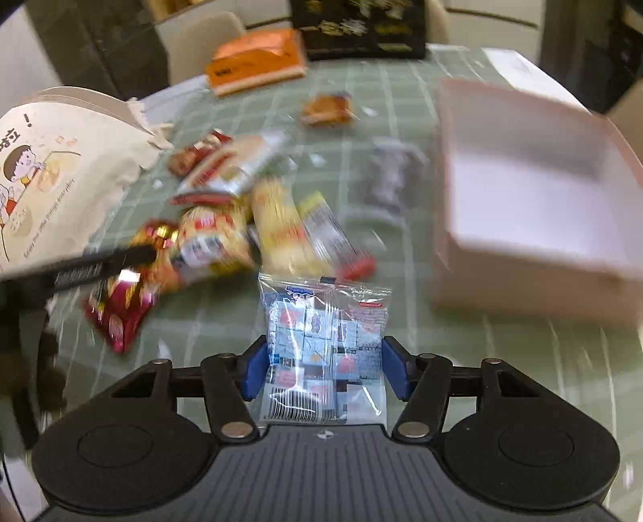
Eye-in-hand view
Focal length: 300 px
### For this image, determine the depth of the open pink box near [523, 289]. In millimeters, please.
137 mm

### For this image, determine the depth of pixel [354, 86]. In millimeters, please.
344 mm

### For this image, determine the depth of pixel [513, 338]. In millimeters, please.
156 mm

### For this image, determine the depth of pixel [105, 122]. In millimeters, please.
290 mm

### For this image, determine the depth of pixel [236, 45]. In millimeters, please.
357 mm

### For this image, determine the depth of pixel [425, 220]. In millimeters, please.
213 mm

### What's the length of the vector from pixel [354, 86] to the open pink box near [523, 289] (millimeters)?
336 mm

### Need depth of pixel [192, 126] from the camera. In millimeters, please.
368 mm

